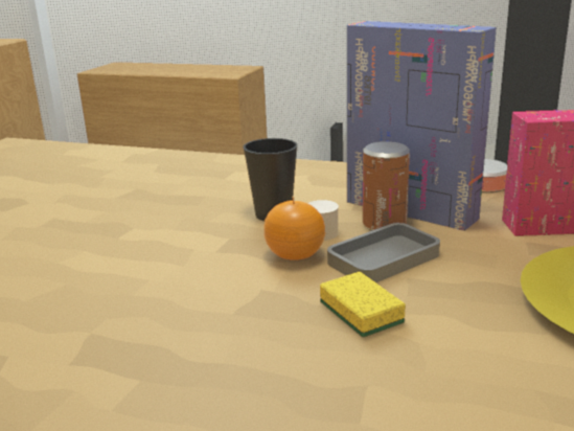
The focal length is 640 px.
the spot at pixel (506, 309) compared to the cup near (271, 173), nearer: The spot at pixel (506, 309).
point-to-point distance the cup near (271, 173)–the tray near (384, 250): 8.1 inches.
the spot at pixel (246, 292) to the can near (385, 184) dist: 10.2 inches.
